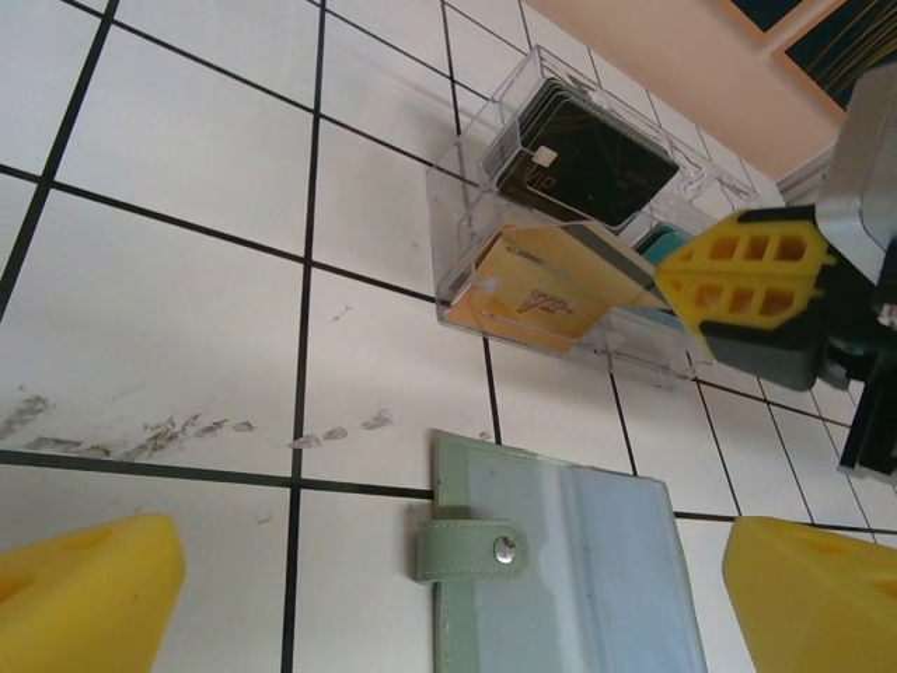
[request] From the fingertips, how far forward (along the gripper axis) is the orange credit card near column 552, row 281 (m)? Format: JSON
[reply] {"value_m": 0.195}
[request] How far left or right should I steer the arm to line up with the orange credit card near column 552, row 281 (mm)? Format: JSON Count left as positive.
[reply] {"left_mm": -51}
